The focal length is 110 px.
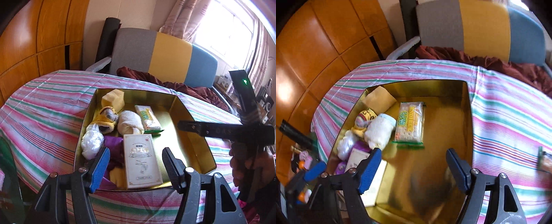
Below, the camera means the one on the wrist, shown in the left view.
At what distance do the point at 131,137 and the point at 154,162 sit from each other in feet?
0.198

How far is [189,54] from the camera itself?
0.805 m

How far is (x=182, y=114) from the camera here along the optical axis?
1.040ft

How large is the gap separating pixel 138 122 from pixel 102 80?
336 mm

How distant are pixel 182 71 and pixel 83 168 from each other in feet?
3.598

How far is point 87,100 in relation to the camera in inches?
13.15

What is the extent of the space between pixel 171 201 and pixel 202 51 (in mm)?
1240

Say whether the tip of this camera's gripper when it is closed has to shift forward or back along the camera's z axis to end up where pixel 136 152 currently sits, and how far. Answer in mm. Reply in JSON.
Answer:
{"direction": "forward", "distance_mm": 34}

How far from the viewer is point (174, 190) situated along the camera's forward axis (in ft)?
0.560

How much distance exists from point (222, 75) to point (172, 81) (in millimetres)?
981

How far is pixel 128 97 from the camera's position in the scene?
1.109 feet

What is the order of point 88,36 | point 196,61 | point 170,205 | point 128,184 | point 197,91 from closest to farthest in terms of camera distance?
1. point 128,184
2. point 170,205
3. point 197,91
4. point 196,61
5. point 88,36

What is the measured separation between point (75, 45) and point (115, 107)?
3.835 ft

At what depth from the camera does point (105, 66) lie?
0.845 meters

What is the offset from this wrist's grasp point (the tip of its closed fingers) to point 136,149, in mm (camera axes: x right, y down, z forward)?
(2, 13, 38)

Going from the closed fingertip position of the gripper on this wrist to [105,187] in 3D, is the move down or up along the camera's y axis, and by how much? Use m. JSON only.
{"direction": "down", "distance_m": 0.068}

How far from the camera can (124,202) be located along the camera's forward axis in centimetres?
14.6

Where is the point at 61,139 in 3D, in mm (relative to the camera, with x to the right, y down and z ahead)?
(-183, 47, 211)

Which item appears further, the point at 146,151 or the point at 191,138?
the point at 191,138

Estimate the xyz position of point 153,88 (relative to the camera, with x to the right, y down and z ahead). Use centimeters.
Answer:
(8.4, -14.8, 47.5)

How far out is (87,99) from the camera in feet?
1.097

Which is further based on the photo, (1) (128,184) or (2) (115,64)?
(2) (115,64)

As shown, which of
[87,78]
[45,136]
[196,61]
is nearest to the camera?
[45,136]

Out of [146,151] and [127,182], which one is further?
[146,151]

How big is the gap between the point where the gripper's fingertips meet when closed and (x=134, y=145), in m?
0.044

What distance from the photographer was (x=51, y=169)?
0.152 meters

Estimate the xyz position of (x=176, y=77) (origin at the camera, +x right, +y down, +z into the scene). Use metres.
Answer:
(0.406, -0.422, 0.934)
